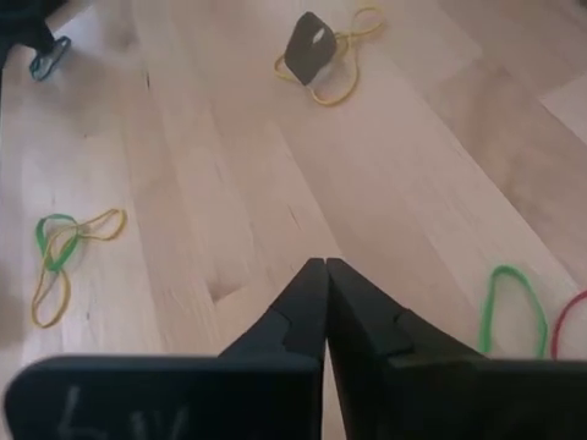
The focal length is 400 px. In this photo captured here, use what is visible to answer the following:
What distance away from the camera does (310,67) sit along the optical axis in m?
0.303

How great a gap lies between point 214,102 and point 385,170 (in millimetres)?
174

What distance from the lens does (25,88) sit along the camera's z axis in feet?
1.689

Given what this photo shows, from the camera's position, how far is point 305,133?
11.45 inches

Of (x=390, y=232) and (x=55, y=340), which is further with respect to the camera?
(x=55, y=340)

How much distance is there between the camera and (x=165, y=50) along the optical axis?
0.409m

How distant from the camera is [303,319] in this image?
0.070m

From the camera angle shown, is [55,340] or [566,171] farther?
[55,340]

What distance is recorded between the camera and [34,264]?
14.40 inches

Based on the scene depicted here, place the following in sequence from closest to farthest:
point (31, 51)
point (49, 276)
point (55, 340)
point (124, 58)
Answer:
1. point (55, 340)
2. point (49, 276)
3. point (124, 58)
4. point (31, 51)

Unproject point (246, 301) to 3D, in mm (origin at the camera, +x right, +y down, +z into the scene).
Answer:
(-31, 53, 258)

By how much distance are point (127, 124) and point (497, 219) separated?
1.104 feet

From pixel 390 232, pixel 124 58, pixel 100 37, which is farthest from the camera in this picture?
pixel 100 37

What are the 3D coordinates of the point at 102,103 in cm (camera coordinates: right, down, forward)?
(-20.7, -12.6, 42.1)

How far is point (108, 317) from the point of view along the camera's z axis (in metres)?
0.302

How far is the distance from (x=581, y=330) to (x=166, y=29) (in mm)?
442

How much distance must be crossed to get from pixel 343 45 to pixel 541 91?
14.4 centimetres

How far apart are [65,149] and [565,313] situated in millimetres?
453

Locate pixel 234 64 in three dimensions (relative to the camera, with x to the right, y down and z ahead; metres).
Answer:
(-0.054, -0.140, 0.354)

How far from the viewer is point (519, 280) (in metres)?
0.200

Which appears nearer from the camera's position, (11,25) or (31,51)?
(11,25)

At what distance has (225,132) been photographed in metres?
0.326

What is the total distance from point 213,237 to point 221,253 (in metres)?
0.016
